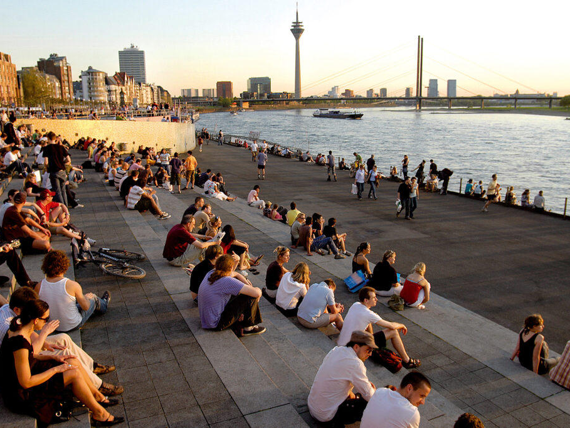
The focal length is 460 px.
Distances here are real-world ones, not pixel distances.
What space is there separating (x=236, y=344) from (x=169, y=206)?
929 cm

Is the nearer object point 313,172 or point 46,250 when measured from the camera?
point 46,250

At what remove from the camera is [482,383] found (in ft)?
18.6

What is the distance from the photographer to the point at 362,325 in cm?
540

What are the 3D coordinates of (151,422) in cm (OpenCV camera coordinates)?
(-116, 181, 396)

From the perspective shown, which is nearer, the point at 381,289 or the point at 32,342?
the point at 32,342

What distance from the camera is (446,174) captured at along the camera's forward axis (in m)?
21.2

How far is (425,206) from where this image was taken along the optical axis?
62.1 ft

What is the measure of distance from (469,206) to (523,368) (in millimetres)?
14007

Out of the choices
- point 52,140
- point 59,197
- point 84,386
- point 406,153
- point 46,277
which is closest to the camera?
point 84,386

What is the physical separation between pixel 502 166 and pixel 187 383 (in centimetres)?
5440

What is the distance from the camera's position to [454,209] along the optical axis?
18.5 metres

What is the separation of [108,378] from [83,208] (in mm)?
8867

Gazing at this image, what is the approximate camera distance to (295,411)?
4166 millimetres

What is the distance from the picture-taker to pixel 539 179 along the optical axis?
4313 centimetres

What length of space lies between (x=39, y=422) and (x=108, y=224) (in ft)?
24.5

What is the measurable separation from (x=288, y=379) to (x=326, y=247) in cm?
634

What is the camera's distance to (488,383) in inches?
224

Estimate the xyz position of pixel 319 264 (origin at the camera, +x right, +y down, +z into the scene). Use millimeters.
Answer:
(754, 1105, 10028)

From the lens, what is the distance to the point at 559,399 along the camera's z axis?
5.41 metres

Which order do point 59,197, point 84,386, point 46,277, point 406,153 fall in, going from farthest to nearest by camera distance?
point 406,153, point 59,197, point 46,277, point 84,386

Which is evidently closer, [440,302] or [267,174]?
[440,302]

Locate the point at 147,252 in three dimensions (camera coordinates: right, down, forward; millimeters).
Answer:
(-2661, 744, 8791)
